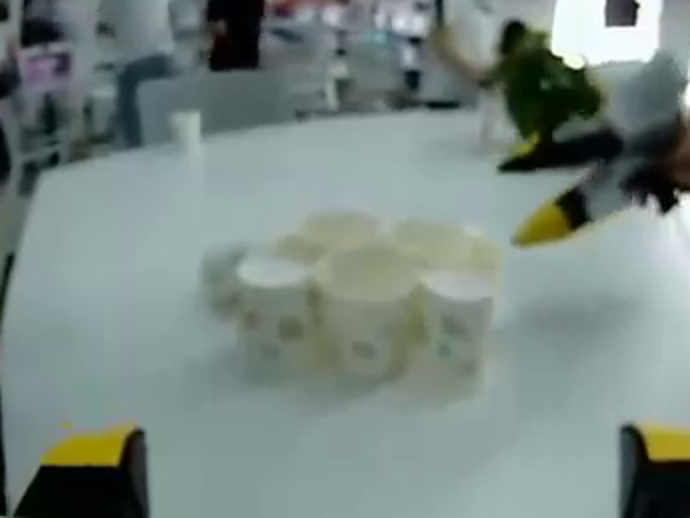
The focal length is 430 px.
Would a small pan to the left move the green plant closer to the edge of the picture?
Yes.
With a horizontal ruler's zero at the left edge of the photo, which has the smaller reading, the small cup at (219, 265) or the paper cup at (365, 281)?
The small cup.
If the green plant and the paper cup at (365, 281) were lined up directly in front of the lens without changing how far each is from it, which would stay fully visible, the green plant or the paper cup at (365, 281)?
The paper cup.
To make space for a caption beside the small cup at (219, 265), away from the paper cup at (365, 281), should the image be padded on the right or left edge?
Left.
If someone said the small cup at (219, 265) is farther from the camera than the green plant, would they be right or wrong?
Wrong.
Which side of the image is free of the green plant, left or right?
Left.
